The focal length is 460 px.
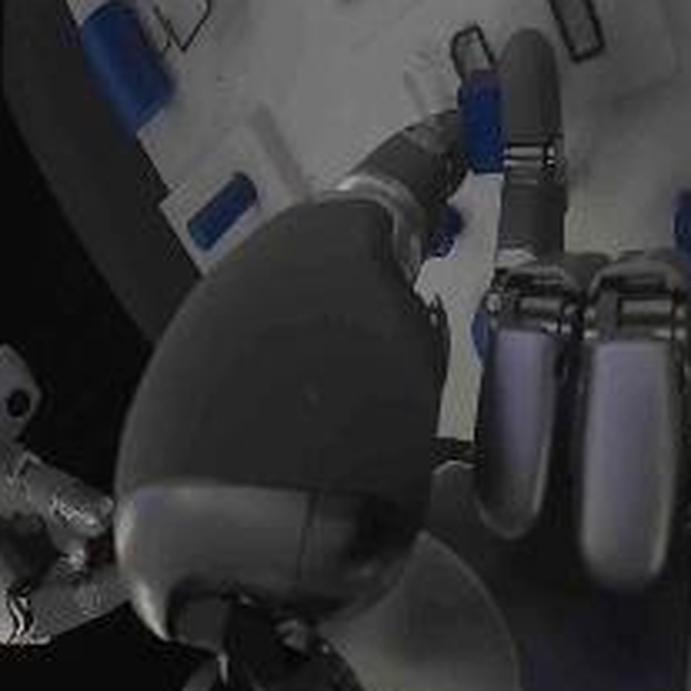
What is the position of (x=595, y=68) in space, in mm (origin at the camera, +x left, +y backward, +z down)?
(-68, -102, -61)

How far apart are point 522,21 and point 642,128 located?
0.047m

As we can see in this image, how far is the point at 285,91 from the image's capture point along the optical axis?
0.187m

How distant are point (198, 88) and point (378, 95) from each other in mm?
117

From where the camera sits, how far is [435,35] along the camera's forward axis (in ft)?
0.407

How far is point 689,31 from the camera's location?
0.085 meters

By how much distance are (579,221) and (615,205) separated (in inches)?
0.61

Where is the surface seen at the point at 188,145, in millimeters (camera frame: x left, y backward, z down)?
(95, -253, -88)

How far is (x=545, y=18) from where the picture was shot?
10.1 centimetres

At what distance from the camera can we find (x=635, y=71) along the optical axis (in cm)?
9.5

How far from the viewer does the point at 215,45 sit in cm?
19.4

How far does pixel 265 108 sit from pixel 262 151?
1.6cm

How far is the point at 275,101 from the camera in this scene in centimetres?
19.4

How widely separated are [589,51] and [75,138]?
0.423 metres

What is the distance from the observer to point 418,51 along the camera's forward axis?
0.433ft

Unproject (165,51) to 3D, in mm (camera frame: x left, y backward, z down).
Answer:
(95, -200, -108)

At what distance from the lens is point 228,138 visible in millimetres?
212
